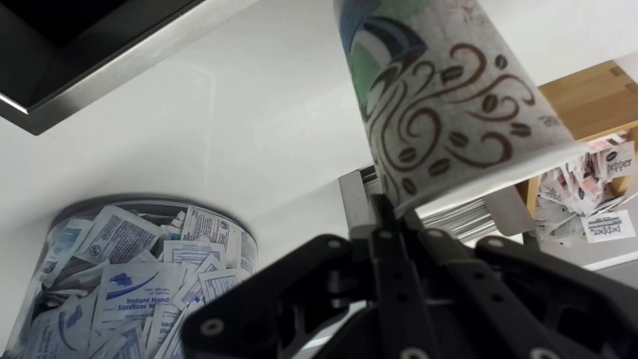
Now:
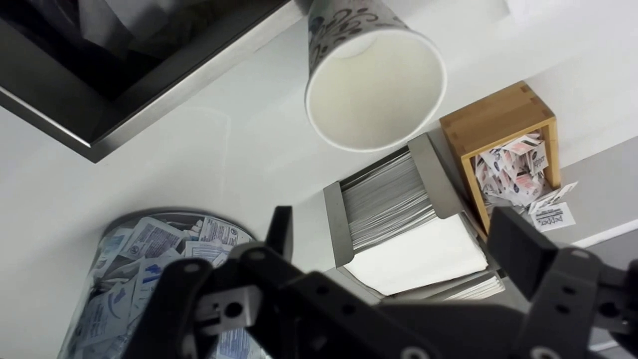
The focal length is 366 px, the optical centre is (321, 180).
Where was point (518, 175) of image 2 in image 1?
[584, 178]
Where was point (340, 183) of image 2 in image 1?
[361, 173]
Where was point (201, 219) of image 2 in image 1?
[183, 210]
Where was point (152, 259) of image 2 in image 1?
[119, 265]
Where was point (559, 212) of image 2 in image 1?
[617, 221]
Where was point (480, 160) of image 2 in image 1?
hidden
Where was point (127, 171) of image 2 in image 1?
[85, 147]
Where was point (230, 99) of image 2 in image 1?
[236, 58]
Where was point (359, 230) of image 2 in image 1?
hidden
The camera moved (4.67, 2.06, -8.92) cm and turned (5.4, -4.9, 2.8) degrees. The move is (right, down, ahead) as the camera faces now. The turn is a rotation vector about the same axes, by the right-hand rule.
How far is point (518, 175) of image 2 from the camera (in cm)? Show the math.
Match in image 1: (584, 178)
Lens distortion: small
With the camera's turn undone = (584, 178) rotated by (-5.4, 4.9, -2.8) degrees = (636, 199)
Shift in x = 636 - 518 = 118 px
Pixels from centre = 636 - 321 = 315 px
Depth = (focal length · move right - pixels from centre · move ahead) / shift = (366 · 4.67 - 315 · (-8.92)) / 118 = (1709.22 - (-2809.8)) / 118 = 4519.02 / 118 = 38.3 cm
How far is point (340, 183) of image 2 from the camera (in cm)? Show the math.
Match in image 1: (361, 173)
Lens distortion: small
With the camera's turn undone = (361, 173) rotated by (-5.4, 4.9, -2.8) degrees = (394, 205)
Shift in x = 394 - 340 = 54 px
Pixels from centre = 394 - 321 = 73 px
Depth = (focal length · move right - pixels from centre · move ahead) / shift = (366 · 4.67 - 73 · (-8.92)) / 54 = (1709.22 - (-651.16)) / 54 = 2360.38 / 54 = 43.7 cm
